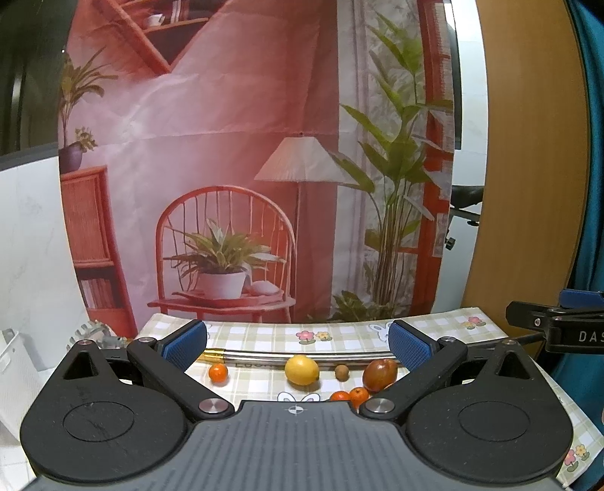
far object point [383, 376] vs point [172, 280]	point [172, 280]
point [97, 172] camera range	25.0 inches
nearer to lens (point [312, 22] / point [492, 450])	point [492, 450]
point [264, 99] depth value	25.3 inches
camera-to-point [314, 156] distance	27.9 inches
